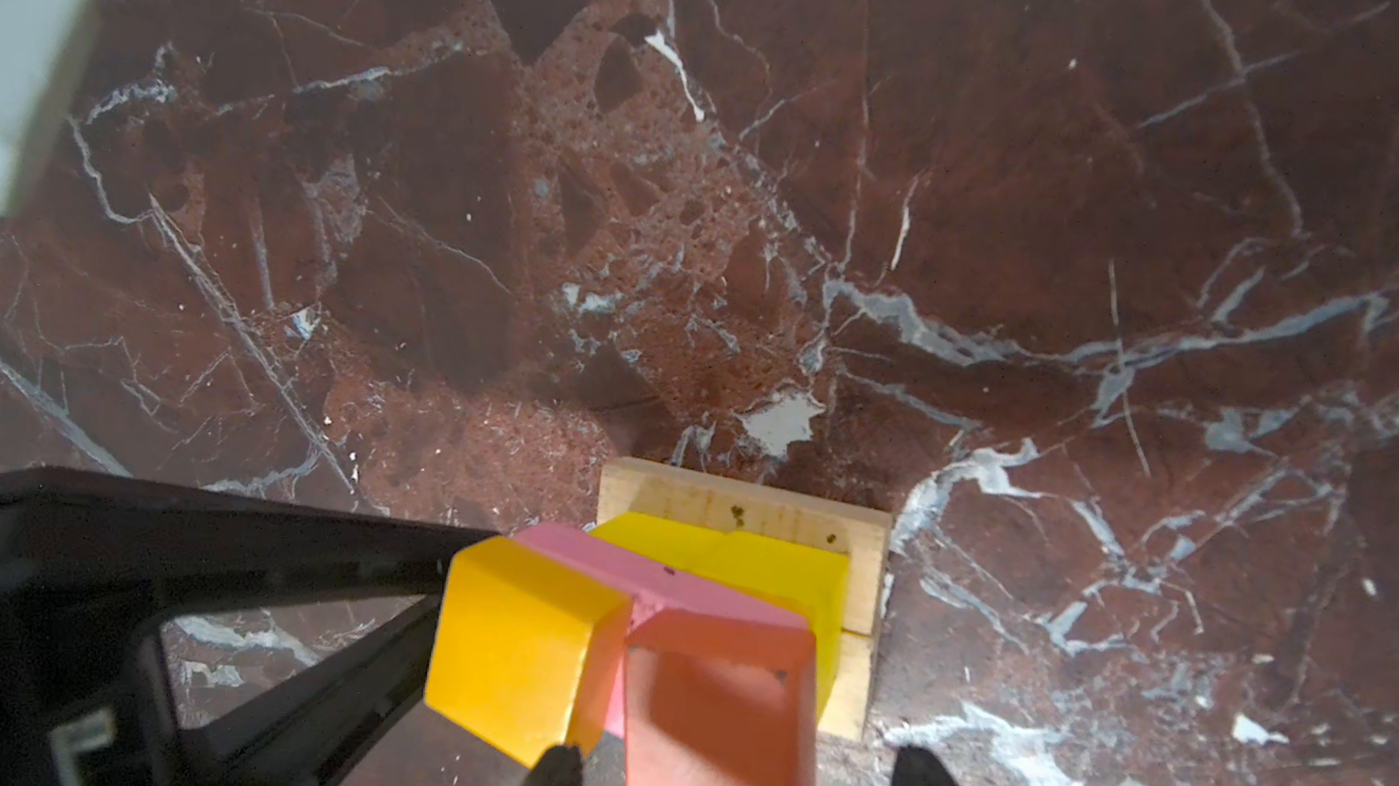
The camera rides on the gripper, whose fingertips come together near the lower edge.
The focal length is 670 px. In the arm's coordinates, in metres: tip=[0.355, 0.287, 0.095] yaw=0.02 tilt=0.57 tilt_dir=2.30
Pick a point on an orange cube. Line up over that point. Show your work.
Orange cube: pixel (723, 690)
Where the gripper would land: (741, 748)
Gap right in the image: about -0.003 m
Gap up in the image: about 0.007 m
Image right, in the arm's axes = (cos(yaw), sin(yaw)) = (cos(0.02), sin(0.02)) = (1.000, 0.020)
Image up, in the arm's axes = (-sin(yaw), cos(yaw)) = (-0.020, 1.000)
Move = gap right * image right + gap up * image up = -0.003 * (1.000, 0.020) + 0.007 * (-0.020, 1.000) = (-0.003, 0.007) m
Target = tip + move = (0.355, 0.287) + (-0.003, 0.007) = (0.352, 0.294) m
Length of the move = sqrt((-0.003)^2 + 0.007^2) = 0.008 m
Lined up already (within 0.02 m)? 0.008 < 0.02, so yes
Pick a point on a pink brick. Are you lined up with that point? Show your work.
Pink brick: pixel (644, 579)
Where the gripper would land: (741, 748)
Gap right in the image: about -0.027 m
Gap up in the image: about 0.017 m
Image right, in the arm's axes = (cos(yaw), sin(yaw)) = (cos(0.02), sin(0.02)) = (1.000, 0.020)
Image up, in the arm's axes = (-sin(yaw), cos(yaw)) = (-0.020, 1.000)
Move = gap right * image right + gap up * image up = -0.027 * (1.000, 0.020) + 0.017 * (-0.020, 1.000) = (-0.027, 0.016) m
Target = tip + move = (0.355, 0.287) + (-0.027, 0.016) = (0.328, 0.303) m
Length of the move = sqrt((-0.027)^2 + 0.016^2) = 0.031 m
Lined up (within 0.02 m)? 0.031 >= 0.02, so no
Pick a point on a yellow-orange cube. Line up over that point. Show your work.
Yellow-orange cube: pixel (532, 624)
Where the gripper would land: (741, 748)
Gap right in the image: about -0.038 m
Gap up in the image: about 0.013 m
Image right, in the arm's axes = (cos(yaw), sin(yaw)) = (cos(0.02), sin(0.02)) = (1.000, 0.020)
Image up, in the arm's axes = (-sin(yaw), cos(yaw)) = (-0.020, 1.000)
Move = gap right * image right + gap up * image up = -0.038 * (1.000, 0.020) + 0.013 * (-0.020, 1.000) = (-0.038, 0.012) m
Target = tip + move = (0.355, 0.287) + (-0.038, 0.012) = (0.317, 0.299) m
Length of the move = sqrt((-0.038)^2 + 0.012^2) = 0.040 m
Lined up already (within 0.02 m)? 0.040 >= 0.02, so no
